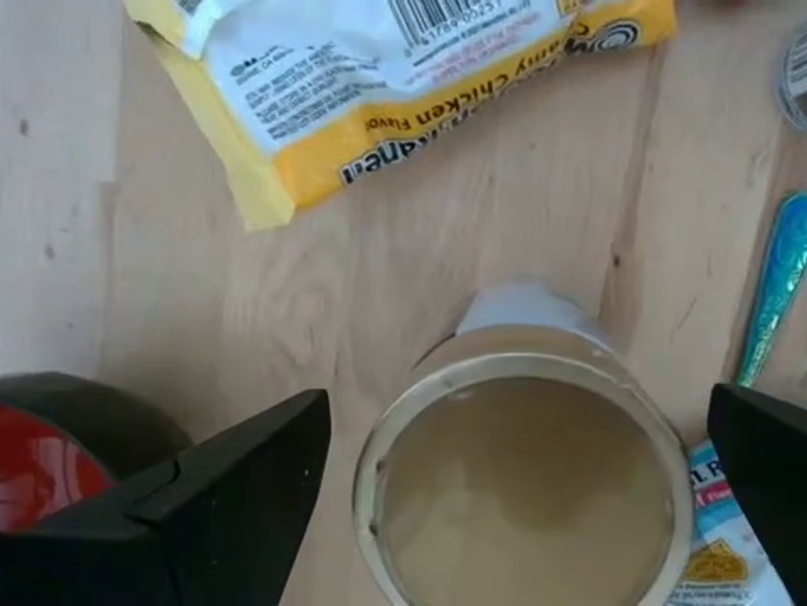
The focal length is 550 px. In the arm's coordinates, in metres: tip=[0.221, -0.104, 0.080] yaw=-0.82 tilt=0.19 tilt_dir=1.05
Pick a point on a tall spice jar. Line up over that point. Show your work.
Tall spice jar: at (515, 463)
Where the gripper would land: (515, 403)
Offset right in the image: about -0.001 m
Offset up in the image: about -0.003 m
Image right, in the arm's axes = (cos(yaw), sin(yaw)) = (cos(-0.82), sin(-0.82)) = (0.682, -0.731)
Image up, in the arm's axes = (-sin(yaw), cos(yaw)) = (0.731, 0.682)
Move = offset right * image right + offset up * image up = -0.001 * (0.682, -0.731) + (-0.003) * (0.731, 0.682) = (-0.003, -0.001) m
Target = tip + move = (0.221, -0.104) + (-0.003, -0.001) = (0.218, -0.105) m
Length of the move = sqrt((-0.003)^2 + (-0.001)^2) = 0.003 m
Already lined up (within 0.02 m)? 0.003 < 0.02, so yes
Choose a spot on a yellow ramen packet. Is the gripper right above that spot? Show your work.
Yellow ramen packet: at (385, 85)
Where the gripper would land: (515, 403)
Offset right in the image: about -0.034 m
Offset up in the image: about 0.072 m
Image right, in the arm's axes = (cos(yaw), sin(yaw)) = (cos(-0.82), sin(-0.82)) = (0.682, -0.731)
Image up, in the arm's axes = (-sin(yaw), cos(yaw)) = (0.731, 0.682)
Move = offset right * image right + offset up * image up = -0.034 * (0.682, -0.731) + 0.072 * (0.731, 0.682) = (0.029, 0.074) m
Target = tip + move = (0.221, -0.104) + (0.029, 0.074) = (0.250, -0.030) m
Length of the move = sqrt(0.029^2 + 0.074^2) = 0.079 m
Lined up (within 0.02 m)? 0.079 >= 0.02, so no
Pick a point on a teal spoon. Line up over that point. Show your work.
Teal spoon: at (779, 276)
Where the gripper would land: (515, 403)
Offset right in the image: about 0.091 m
Offset up in the image: about 0.016 m
Image right, in the arm's axes = (cos(yaw), sin(yaw)) = (cos(-0.82), sin(-0.82)) = (0.682, -0.731)
Image up, in the arm's axes = (-sin(yaw), cos(yaw)) = (0.731, 0.682)
Move = offset right * image right + offset up * image up = 0.091 * (0.682, -0.731) + 0.016 * (0.731, 0.682) = (0.074, -0.056) m
Target = tip + move = (0.221, -0.104) + (0.074, -0.056) = (0.295, -0.160) m
Length of the move = sqrt(0.074^2 + (-0.056)^2) = 0.093 m
Already lined up (within 0.02 m)? 0.093 >= 0.02, so no
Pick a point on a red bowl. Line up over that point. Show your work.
Red bowl: at (7, 463)
Where the gripper would land: (515, 403)
Offset right in the image: about -0.168 m
Offset up in the image: about -0.043 m
Image right, in the arm's axes = (cos(yaw), sin(yaw)) = (cos(-0.82), sin(-0.82)) = (0.682, -0.731)
Image up, in the arm's axes = (-sin(yaw), cos(yaw)) = (0.731, 0.682)
Move = offset right * image right + offset up * image up = -0.168 * (0.682, -0.731) + (-0.043) * (0.731, 0.682) = (-0.146, 0.093) m
Target = tip + move = (0.221, -0.104) + (-0.146, 0.093) = (0.075, -0.011) m
Length of the move = sqrt((-0.146)^2 + 0.093^2) = 0.173 m
Already lined up (within 0.02 m)? 0.173 >= 0.02, so no
